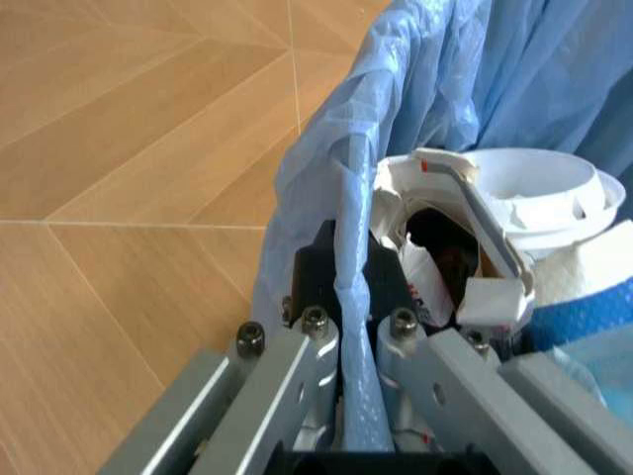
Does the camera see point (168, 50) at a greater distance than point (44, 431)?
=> Yes
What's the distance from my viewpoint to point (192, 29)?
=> Roughly 30.2 in.
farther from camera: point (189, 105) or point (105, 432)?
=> Point (189, 105) lies farther out.
